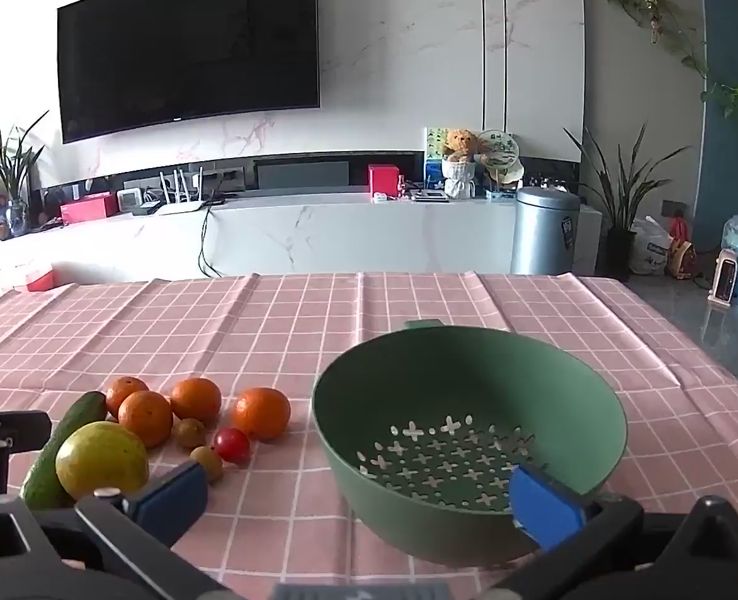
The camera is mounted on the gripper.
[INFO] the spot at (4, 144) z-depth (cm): 176.7
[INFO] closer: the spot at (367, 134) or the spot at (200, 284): spot at (200, 284)
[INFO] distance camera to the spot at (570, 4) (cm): 171.4
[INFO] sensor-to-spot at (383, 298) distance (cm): 63.8
